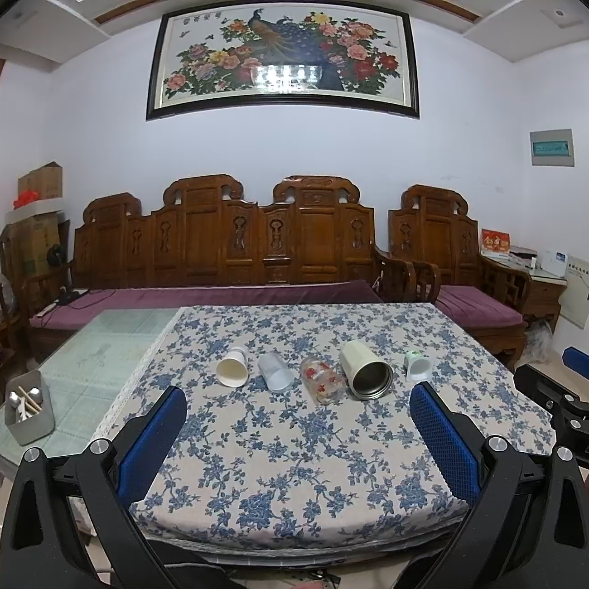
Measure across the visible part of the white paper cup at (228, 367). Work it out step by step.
Actual size: about 6.9 cm
Endpoints: (216, 367), (248, 367)
Size in pixels = 248 - 216 = 32 px
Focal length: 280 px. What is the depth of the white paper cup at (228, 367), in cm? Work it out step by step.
Depth = focal length * actual size / size in pixels = 280 * 6.9 / 32 = 60.4 cm
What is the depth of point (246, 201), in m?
1.575
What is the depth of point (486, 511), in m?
0.042
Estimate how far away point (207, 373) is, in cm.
62.1
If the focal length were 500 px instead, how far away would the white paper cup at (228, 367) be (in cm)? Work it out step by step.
Depth = focal length * actual size / size in pixels = 500 * 6.9 / 32 = 107.8 cm
